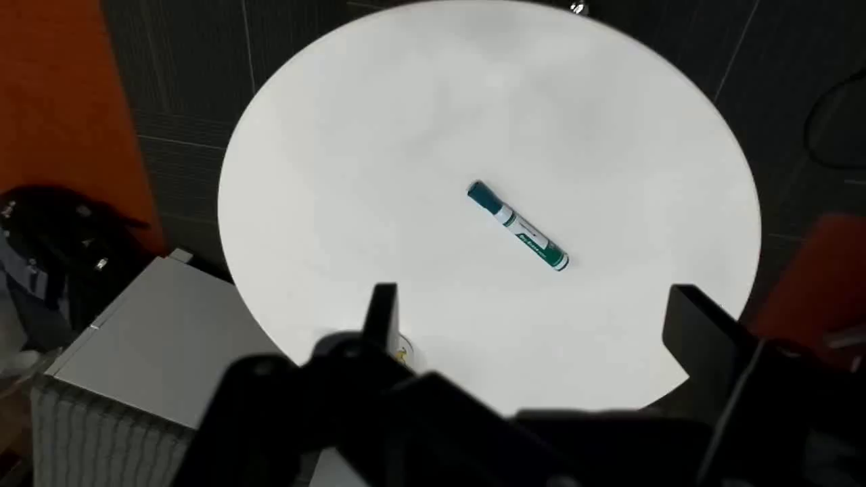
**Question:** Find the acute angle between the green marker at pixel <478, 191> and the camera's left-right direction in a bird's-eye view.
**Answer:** approx. 40 degrees

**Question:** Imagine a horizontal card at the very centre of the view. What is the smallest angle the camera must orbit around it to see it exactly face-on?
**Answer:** approx. 36 degrees

